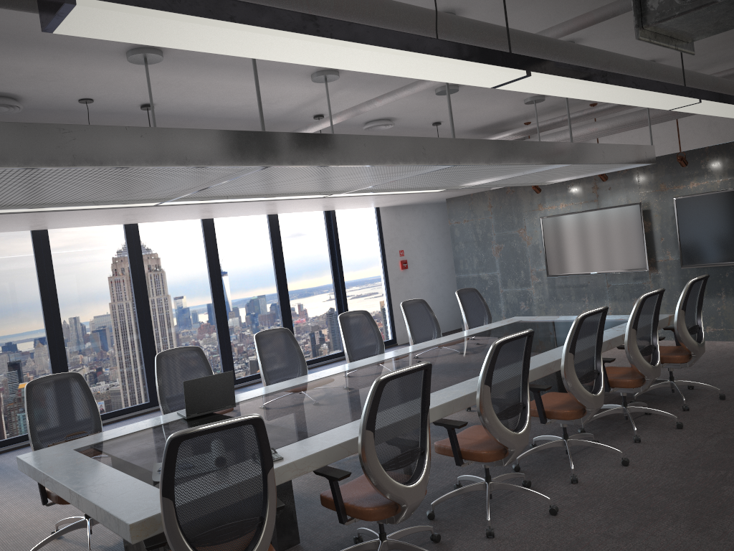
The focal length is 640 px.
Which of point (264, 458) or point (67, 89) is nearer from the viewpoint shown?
point (264, 458)

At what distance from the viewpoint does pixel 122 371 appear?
27.7 ft

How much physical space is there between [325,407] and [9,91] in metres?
3.46

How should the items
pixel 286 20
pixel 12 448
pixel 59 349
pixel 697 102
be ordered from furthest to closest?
pixel 59 349 → pixel 12 448 → pixel 697 102 → pixel 286 20

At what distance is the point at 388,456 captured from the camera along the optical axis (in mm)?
3301

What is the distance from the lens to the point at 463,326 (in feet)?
38.0

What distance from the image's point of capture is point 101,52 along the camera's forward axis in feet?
14.3

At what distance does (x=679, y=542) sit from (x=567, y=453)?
1360 mm

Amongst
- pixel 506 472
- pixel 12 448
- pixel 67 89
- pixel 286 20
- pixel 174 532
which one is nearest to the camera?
pixel 286 20

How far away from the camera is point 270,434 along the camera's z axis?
381cm

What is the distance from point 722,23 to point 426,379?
2.37 m

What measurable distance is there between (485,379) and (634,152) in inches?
151

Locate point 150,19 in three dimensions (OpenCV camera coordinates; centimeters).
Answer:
(-59, -69, 172)

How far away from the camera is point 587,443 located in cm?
467

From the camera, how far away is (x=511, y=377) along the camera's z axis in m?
4.01

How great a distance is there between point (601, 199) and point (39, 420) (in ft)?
25.7

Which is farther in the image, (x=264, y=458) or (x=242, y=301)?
(x=242, y=301)

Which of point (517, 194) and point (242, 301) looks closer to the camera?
point (242, 301)

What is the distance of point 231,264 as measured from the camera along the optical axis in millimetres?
9610

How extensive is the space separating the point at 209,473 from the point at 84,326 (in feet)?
20.5

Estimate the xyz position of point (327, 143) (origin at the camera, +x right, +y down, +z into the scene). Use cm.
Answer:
(-24, -78, 379)

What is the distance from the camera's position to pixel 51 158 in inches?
109

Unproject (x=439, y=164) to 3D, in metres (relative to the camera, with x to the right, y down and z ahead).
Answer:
(0.51, -0.78, 4.46)
